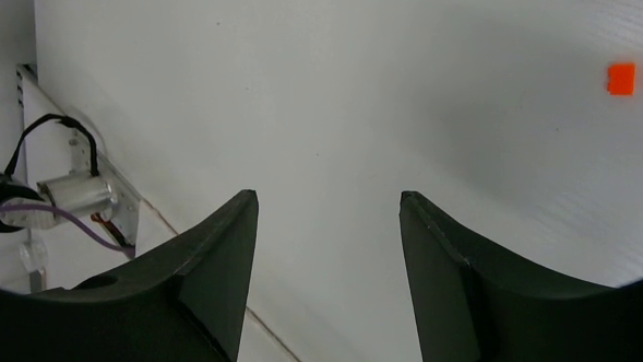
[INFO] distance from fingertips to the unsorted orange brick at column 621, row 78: 17.5 centimeters
